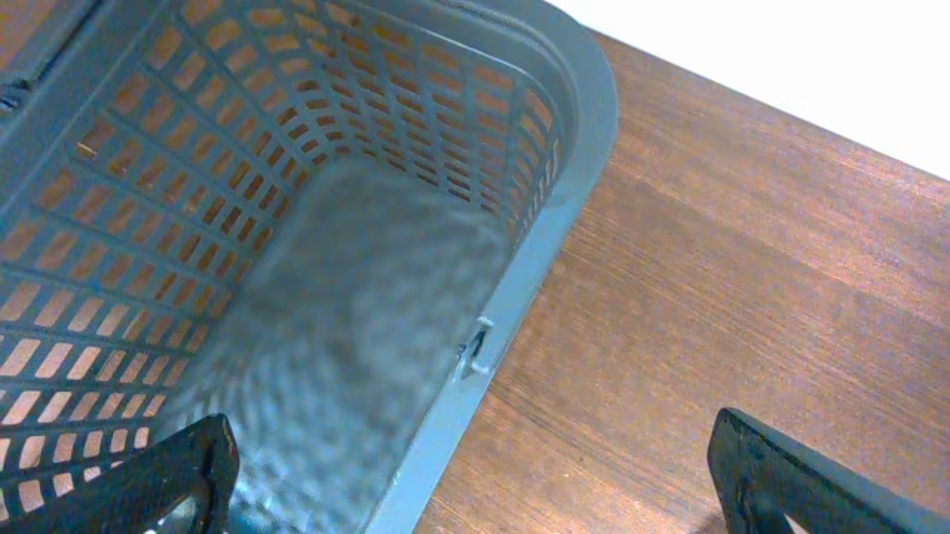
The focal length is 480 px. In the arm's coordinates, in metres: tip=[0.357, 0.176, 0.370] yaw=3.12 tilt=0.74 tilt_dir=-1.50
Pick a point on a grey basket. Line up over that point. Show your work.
Grey basket: pixel (213, 111)
Where the gripper would land: (506, 412)
Gap right in the image ≈ -0.203 m
Gap up in the image ≈ 0.206 m
Image right, in the arm's axes = (cos(yaw), sin(yaw)) = (cos(3.12), sin(3.12)) = (-1.000, 0.022)
Image up, in the arm's axes = (-sin(yaw), cos(yaw)) = (-0.022, -1.000)
Move = gap right × image right + gap up × image up = -0.203 × (-1.000, 0.022) + 0.206 × (-0.022, -1.000) = (0.198, -0.210) m
Goal = tip + move = (0.357, 0.176) + (0.198, -0.210) = (0.555, -0.034) m
Distance to move = √(0.198² + (-0.210)²) = 0.289 m
Lined up to begin with (within 0.02 m)? 0.289 ≥ 0.02, so no
